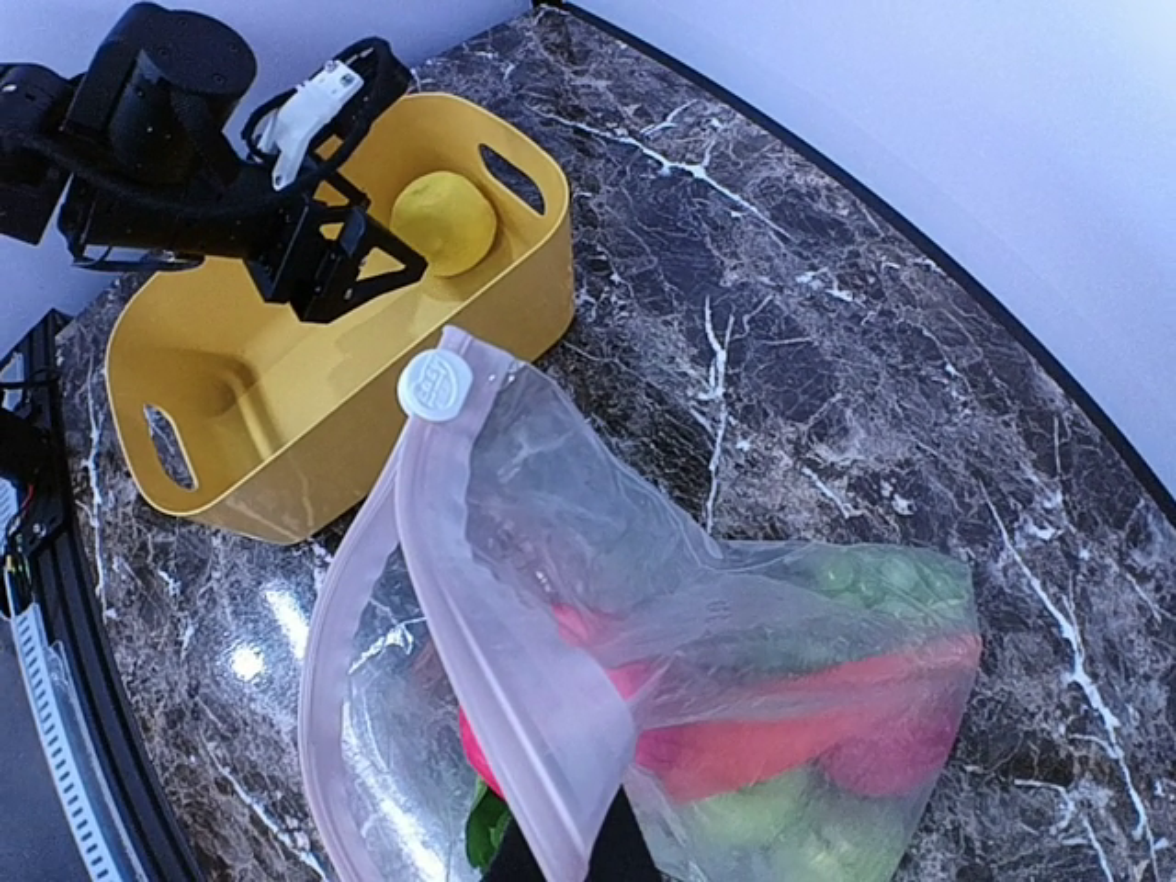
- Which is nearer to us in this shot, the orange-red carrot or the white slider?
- That's the white slider.
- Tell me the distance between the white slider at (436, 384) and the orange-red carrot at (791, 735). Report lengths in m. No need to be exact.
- 0.27 m or so.
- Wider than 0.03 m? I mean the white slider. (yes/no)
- No.
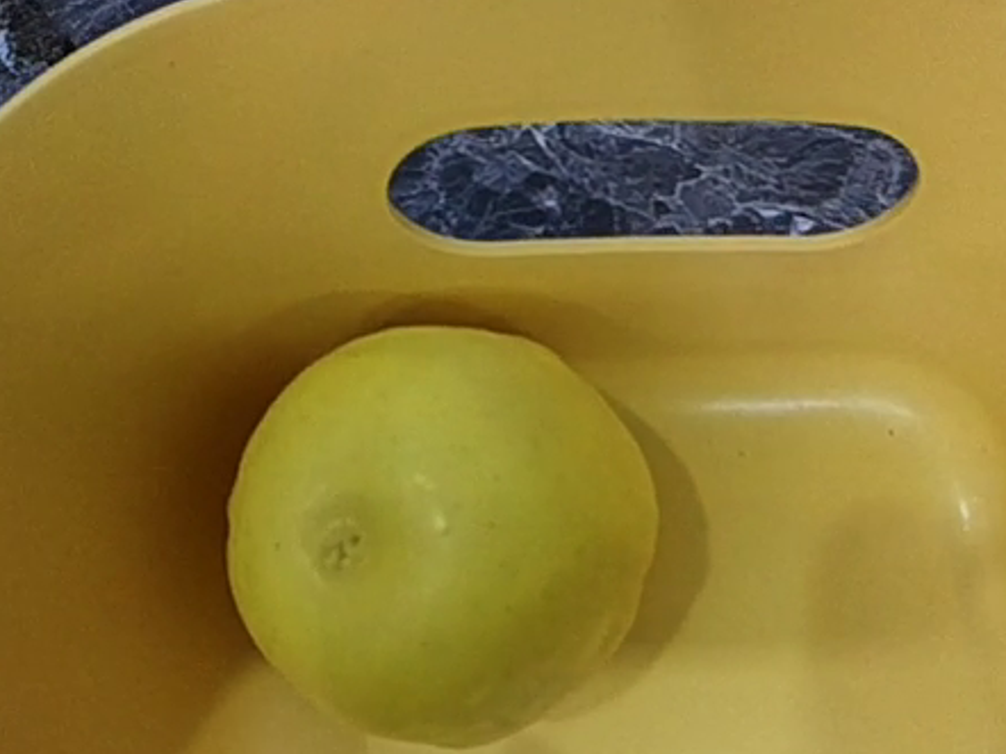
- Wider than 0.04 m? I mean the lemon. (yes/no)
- Yes.
